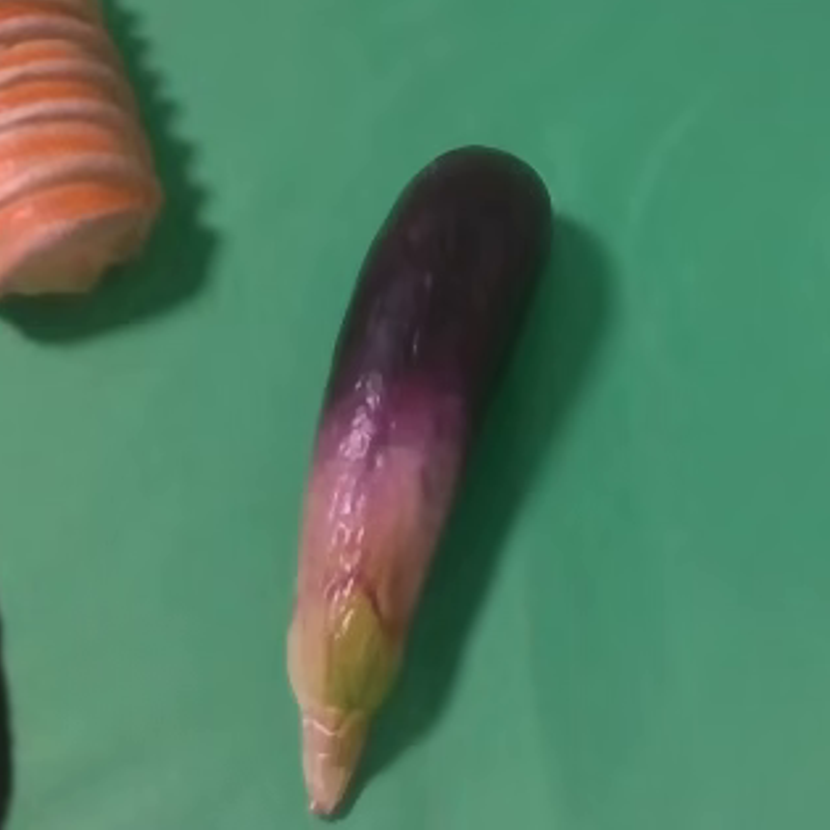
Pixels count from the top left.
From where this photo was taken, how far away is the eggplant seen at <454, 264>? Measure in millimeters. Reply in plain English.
Looking through the camera, the eggplant seen at <454, 264> is about 403 millimeters away.
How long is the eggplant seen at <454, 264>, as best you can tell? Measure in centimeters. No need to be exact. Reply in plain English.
Measured along its longest side, the eggplant seen at <454, 264> is about 15 centimeters.
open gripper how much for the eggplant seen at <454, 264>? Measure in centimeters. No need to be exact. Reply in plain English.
Edge to edge, the eggplant seen at <454, 264> spans 3 centimeters.
